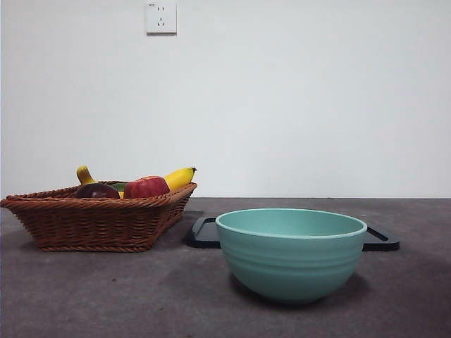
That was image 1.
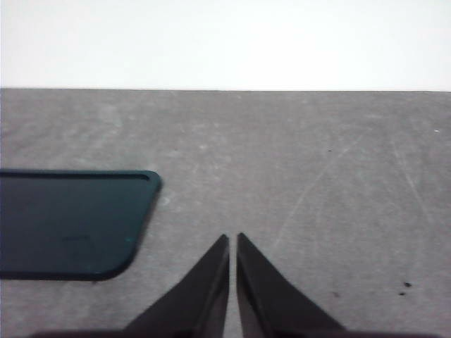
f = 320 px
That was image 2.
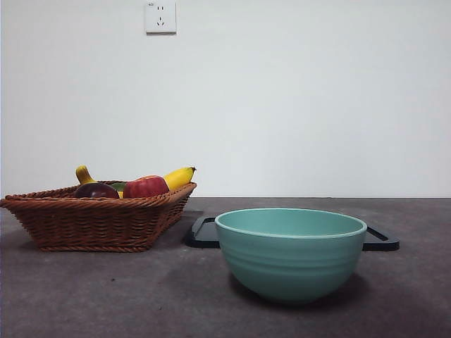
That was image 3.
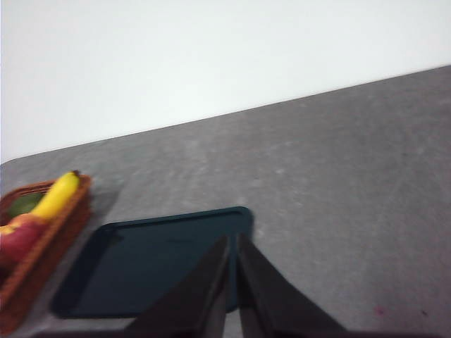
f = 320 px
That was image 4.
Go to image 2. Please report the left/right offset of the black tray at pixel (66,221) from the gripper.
6.5in to the left
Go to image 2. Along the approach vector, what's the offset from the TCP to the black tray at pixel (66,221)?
6.9in
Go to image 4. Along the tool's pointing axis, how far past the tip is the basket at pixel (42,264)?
10.4in
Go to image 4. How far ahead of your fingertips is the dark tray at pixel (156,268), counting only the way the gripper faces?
9.4in
